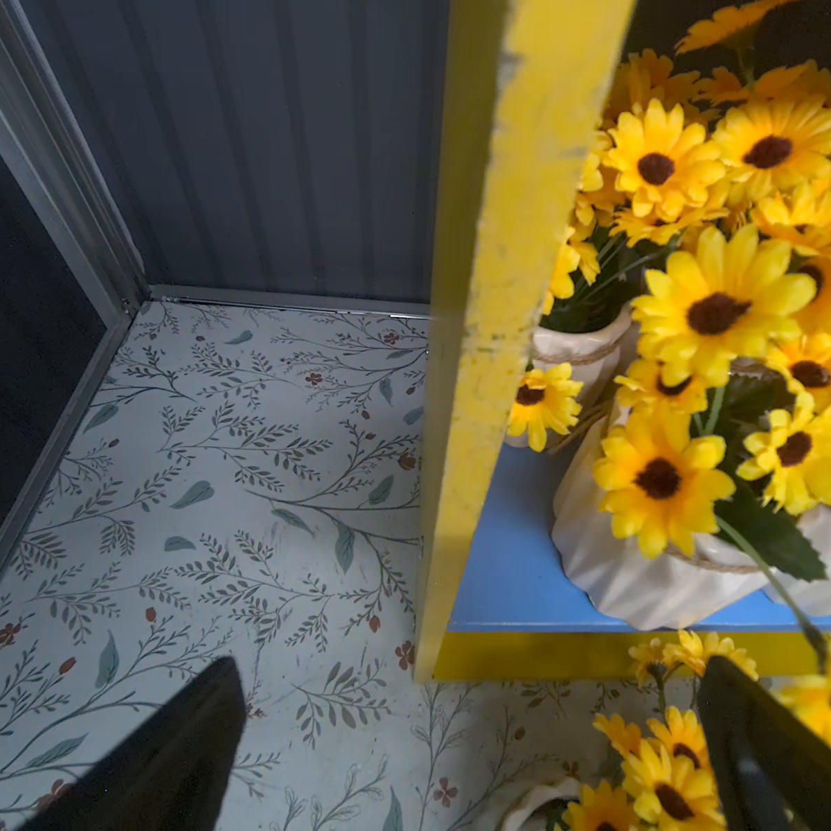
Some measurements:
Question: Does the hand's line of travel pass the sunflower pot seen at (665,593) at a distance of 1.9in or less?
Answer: no

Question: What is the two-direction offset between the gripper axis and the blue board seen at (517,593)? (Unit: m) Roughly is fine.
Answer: Right: 0.02m; down: 0.08m.

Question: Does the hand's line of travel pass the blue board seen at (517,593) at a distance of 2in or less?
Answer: no

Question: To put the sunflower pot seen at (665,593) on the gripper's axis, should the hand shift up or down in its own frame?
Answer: Down.

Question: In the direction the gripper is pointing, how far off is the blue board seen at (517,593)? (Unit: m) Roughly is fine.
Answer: Approx. 0.10m.

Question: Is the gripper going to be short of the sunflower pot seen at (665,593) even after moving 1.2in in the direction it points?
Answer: yes

